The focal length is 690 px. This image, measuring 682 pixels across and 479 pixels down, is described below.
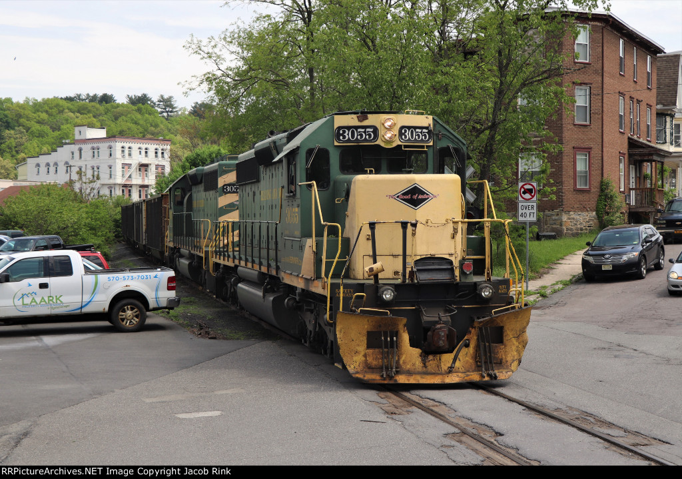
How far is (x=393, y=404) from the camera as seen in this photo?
28.3 ft

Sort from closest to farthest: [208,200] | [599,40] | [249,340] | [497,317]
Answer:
[497,317], [249,340], [208,200], [599,40]

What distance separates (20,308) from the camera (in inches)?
584

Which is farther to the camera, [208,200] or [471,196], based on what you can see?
[208,200]

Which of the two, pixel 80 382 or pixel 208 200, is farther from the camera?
pixel 208 200

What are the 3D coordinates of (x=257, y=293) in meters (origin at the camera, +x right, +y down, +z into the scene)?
(-1.73, 1.12, 14.28)

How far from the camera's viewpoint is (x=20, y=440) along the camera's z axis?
733cm

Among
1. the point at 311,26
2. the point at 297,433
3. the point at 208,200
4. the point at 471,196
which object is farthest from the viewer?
the point at 311,26

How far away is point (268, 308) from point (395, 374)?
14.5 ft

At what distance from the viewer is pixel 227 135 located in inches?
1289

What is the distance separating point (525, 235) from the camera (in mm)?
27469

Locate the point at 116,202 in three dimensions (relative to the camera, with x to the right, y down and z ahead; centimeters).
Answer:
(-2292, -373, 7031)

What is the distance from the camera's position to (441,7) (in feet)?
75.9

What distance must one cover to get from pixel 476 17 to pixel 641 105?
25226 mm

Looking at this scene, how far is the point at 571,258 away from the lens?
92.2 ft

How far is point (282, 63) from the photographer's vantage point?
1194 inches

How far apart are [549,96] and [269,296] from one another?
42.1 ft

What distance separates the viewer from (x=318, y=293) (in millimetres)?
10617

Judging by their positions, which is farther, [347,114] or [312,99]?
[312,99]

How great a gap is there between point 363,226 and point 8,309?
9.20 metres

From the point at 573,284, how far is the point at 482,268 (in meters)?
12.8

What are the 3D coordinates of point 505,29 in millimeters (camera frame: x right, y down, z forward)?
(4963, -6316, 20766)

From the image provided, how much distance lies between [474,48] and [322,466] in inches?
805
